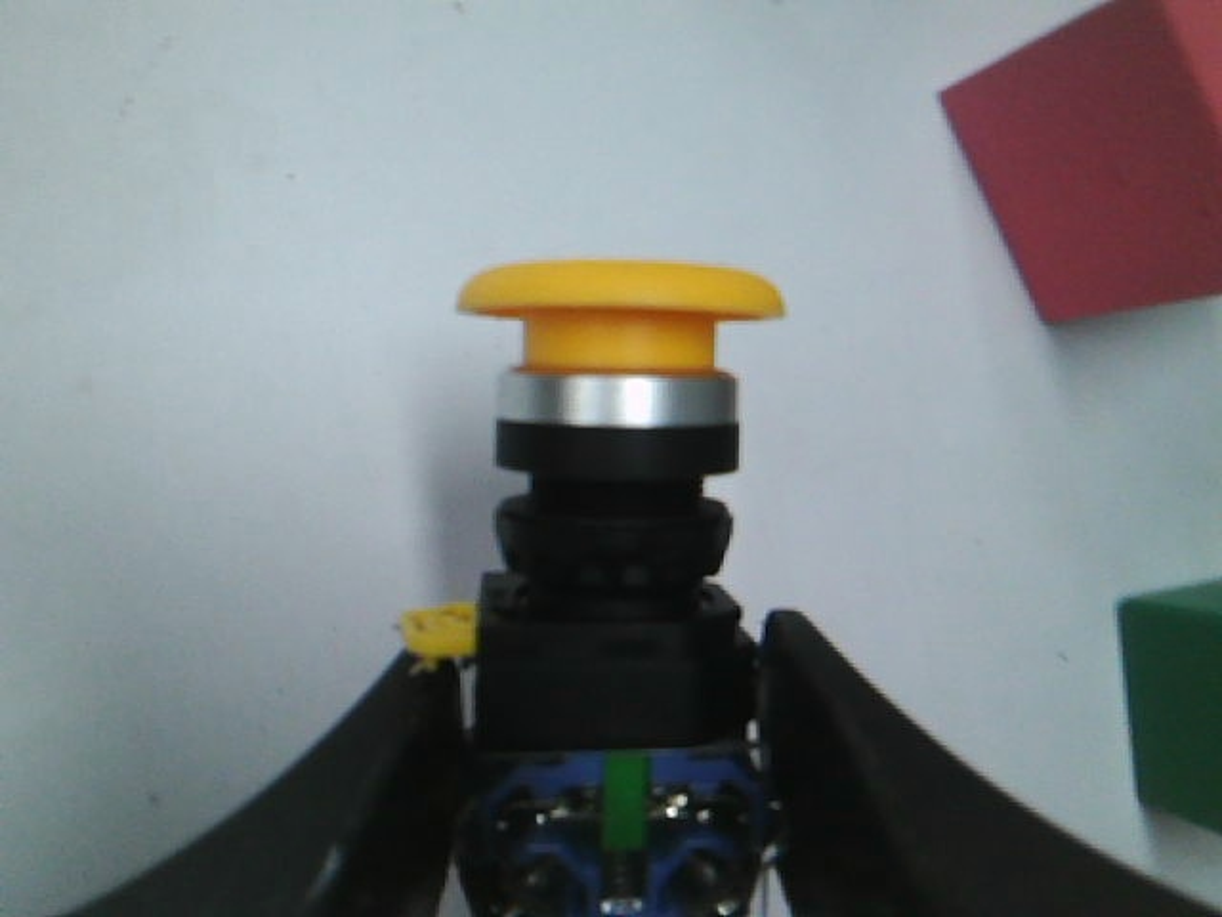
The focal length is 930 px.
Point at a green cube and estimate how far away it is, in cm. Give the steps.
Pixel: (1169, 629)
Endpoints: (1170, 591), (1170, 810)
Size in the image = 810 - 591 = 219 px
Real size ≈ 5.4 cm
Depth = focal length × real size / size in the image = 930 × 5.4 / 219 = 22.9 cm
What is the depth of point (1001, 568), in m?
0.224
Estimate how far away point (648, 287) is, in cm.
9.3
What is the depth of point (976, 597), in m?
0.221
